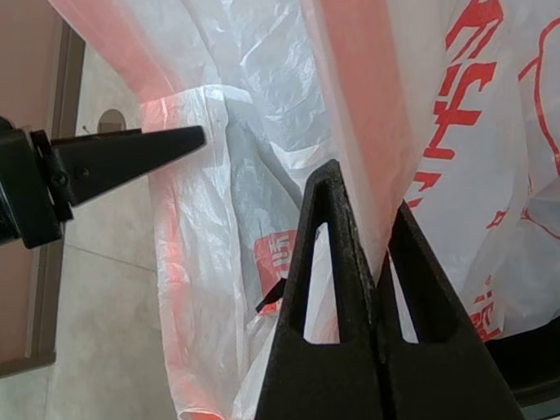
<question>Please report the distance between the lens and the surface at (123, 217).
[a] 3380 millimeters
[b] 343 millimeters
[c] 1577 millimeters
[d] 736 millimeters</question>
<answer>d</answer>
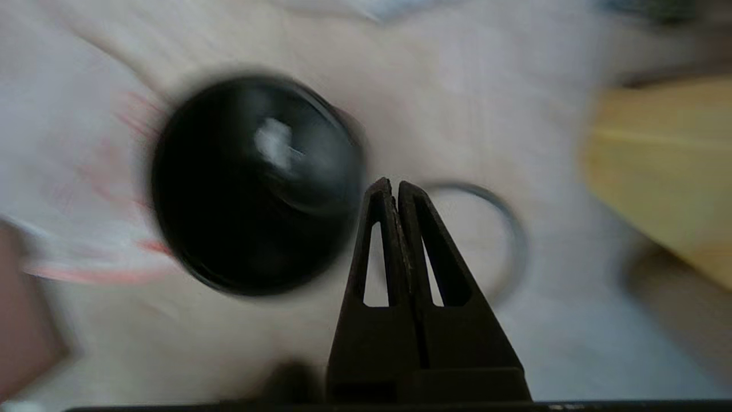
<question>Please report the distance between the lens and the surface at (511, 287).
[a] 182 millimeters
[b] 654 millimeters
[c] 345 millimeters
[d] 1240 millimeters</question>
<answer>b</answer>
